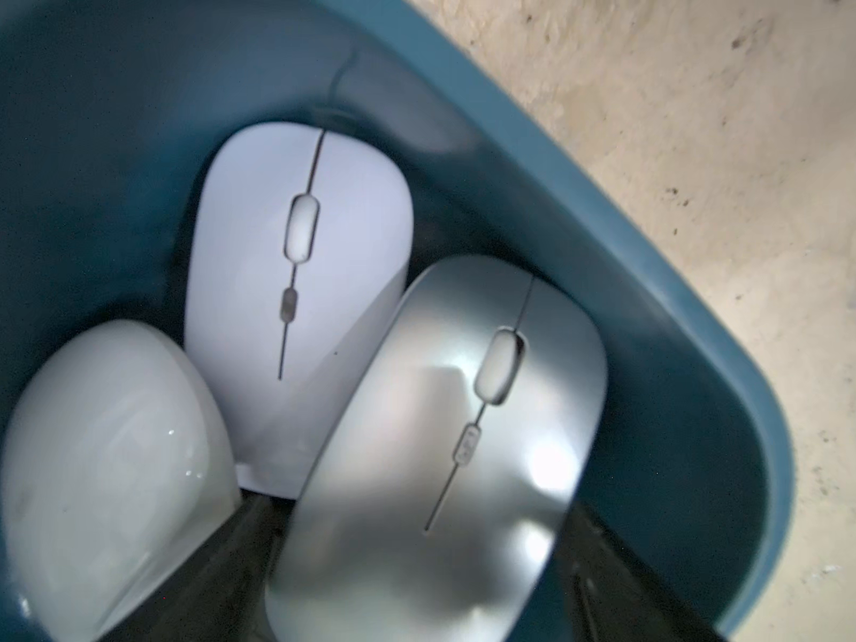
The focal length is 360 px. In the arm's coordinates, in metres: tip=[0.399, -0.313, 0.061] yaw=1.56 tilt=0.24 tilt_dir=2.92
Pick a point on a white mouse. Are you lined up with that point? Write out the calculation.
White mouse: at (304, 219)
Going straight down, the gripper lands at: (413, 435)
Offset right in the picture ≈ -0.029 m
Offset up in the picture ≈ 0.072 m
Picture right, in the arm's axes = (cos(yaw), sin(yaw)) = (cos(1.56), sin(1.56)) = (0.011, 1.000)
Picture up, in the arm's axes = (-sin(yaw), cos(yaw)) = (-1.000, 0.011)
Move = offset right × picture right + offset up × picture up = -0.029 × (0.011, 1.000) + 0.072 × (-1.000, 0.011) = (-0.072, -0.028) m
New position = tip + move = (0.399, -0.313) + (-0.072, -0.028) = (0.327, -0.341) m
Length of the move = √((-0.072)² + (-0.028)²) = 0.077 m
Lined up (within 0.02 m)? 0.077 ≥ 0.02, so no
